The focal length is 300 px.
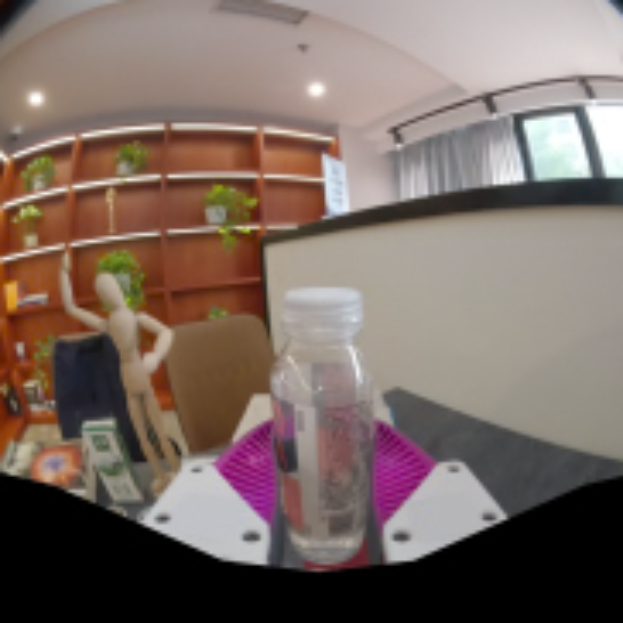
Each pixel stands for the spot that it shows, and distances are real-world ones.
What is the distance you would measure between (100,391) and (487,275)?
1.07 meters

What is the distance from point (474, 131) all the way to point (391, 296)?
7.081 ft

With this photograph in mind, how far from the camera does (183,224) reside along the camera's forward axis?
2.13m

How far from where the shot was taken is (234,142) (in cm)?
223.2

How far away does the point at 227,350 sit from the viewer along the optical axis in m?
0.99

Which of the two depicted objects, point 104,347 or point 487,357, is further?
point 104,347

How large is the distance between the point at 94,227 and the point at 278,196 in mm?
1617

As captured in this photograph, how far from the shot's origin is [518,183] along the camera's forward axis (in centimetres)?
34.4

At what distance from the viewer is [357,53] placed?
52.90 inches

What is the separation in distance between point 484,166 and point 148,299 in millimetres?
2821

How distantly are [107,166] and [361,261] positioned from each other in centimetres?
227.7

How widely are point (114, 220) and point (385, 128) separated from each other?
249.0 cm

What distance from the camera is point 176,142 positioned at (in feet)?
6.52

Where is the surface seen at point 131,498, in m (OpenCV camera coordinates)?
(-0.262, 0.274, 0.305)

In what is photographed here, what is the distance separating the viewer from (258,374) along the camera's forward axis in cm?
103.2

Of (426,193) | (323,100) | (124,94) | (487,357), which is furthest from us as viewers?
(426,193)

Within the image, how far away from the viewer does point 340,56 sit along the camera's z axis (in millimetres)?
1392

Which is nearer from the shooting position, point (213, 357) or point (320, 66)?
point (213, 357)

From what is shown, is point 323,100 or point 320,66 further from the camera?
point 323,100

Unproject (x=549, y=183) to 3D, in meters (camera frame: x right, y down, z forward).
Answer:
(0.347, -0.184, 0.297)

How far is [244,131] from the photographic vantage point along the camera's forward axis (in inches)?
83.57

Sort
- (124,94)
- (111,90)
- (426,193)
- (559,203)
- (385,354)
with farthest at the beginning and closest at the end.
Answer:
(426,193), (124,94), (111,90), (385,354), (559,203)

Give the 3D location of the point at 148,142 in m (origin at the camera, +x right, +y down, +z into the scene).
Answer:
(-1.344, -1.359, 1.871)
